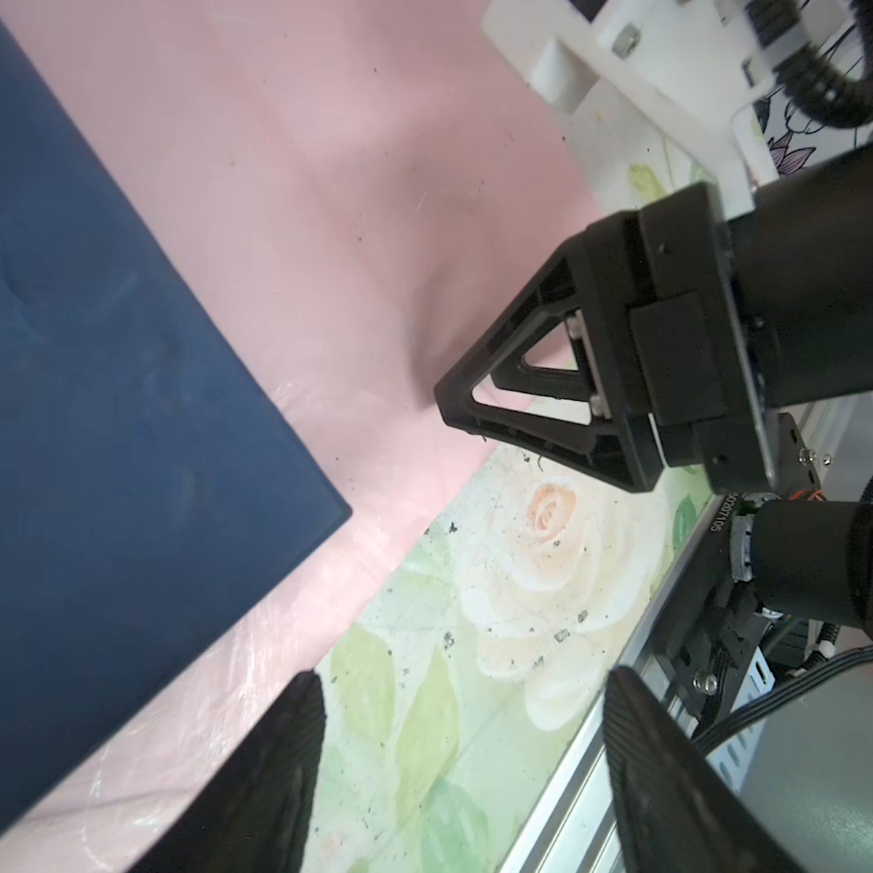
lateral correction for the small navy-blue cardboard gift box seen at (13, 378):
4.6 inches to the left
planar TCP move to the thin pale-pink paper sheet seen at (315, 190):
2.1 inches to the left and 3.0 inches up
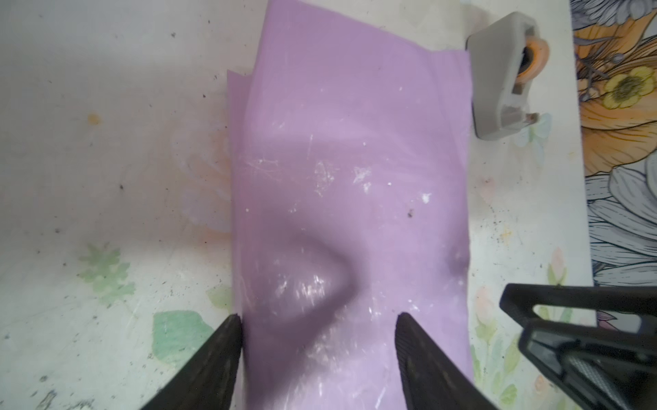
lateral correction for the grey tape dispenser seen at (498, 77):
7.9 inches to the right
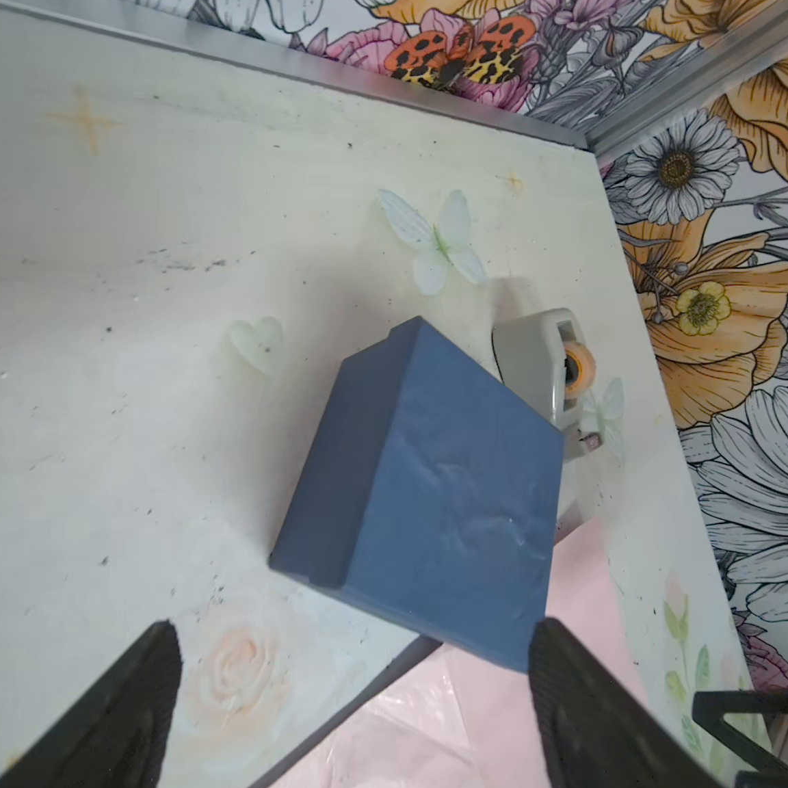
lateral correction for the box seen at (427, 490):
1.4 inches to the right
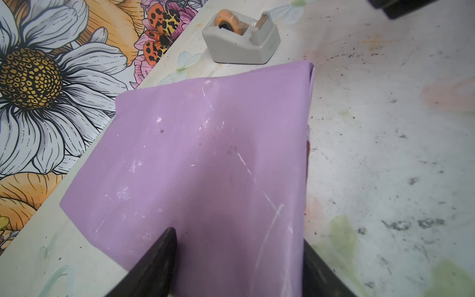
lateral correction for the folded paper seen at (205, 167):
0.6 inches to the left
